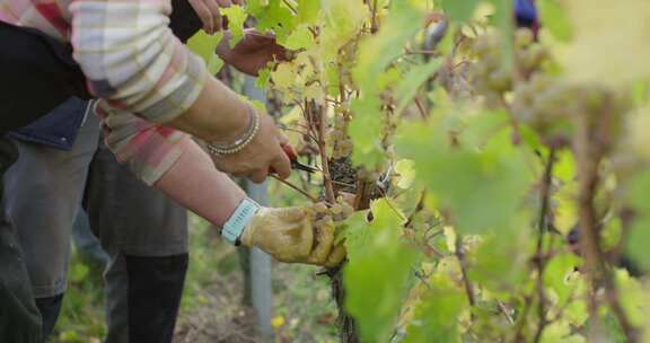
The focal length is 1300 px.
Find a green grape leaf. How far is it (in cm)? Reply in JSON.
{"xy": [470, 173], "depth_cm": 105.2}
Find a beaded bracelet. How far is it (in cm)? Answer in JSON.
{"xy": [239, 140], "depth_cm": 164.6}
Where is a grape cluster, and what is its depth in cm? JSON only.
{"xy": [544, 108], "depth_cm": 106.9}
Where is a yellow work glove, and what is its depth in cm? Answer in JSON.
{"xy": [295, 235], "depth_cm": 179.2}
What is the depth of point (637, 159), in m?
1.025
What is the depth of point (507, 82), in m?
1.136
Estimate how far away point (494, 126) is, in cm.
110.5
